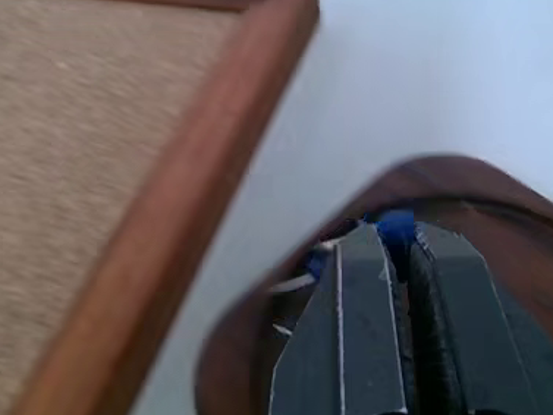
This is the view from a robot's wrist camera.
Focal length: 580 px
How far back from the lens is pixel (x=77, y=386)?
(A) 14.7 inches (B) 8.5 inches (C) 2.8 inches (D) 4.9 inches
(D) 4.9 inches
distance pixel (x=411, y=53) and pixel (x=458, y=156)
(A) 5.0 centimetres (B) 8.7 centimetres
(A) 5.0 centimetres
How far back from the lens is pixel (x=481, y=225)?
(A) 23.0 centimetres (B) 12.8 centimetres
(B) 12.8 centimetres
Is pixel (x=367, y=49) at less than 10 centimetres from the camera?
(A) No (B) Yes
(A) No
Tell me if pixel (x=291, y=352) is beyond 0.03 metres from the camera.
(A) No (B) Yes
(B) Yes
